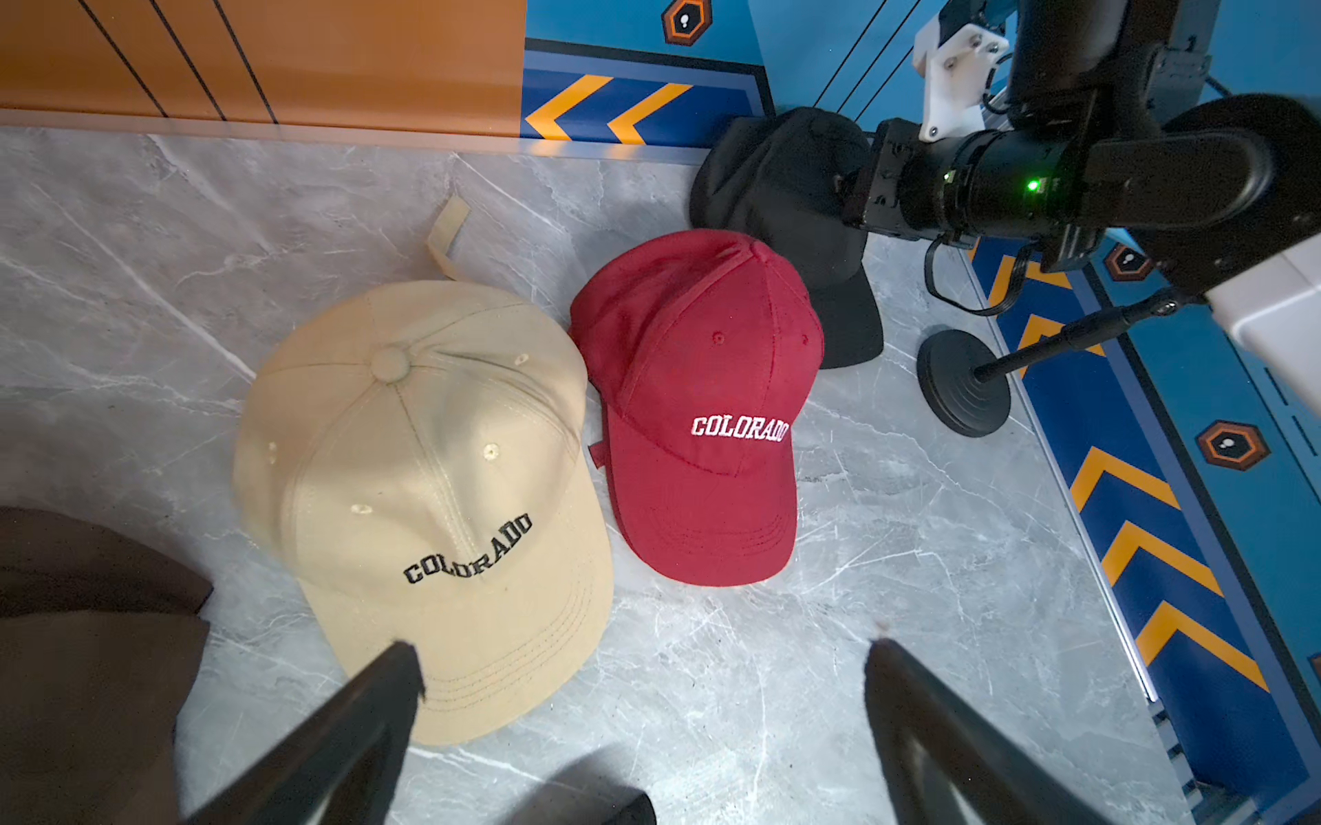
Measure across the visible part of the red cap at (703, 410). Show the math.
Actual size ≈ 15.6 cm
Edge pixels: (605, 435), (812, 383)
Apparent size = sqrt((812 - 605)^2 + (435 - 383)^2) = 213 px
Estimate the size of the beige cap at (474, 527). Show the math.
Actual size ≈ 24.5 cm
Edge pixels: (323, 314), (576, 671)
Apparent size = sqrt((576 - 323)^2 + (671 - 314)^2) = 438 px
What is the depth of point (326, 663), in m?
0.284
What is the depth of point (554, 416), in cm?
28.4
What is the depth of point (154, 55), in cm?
32.8
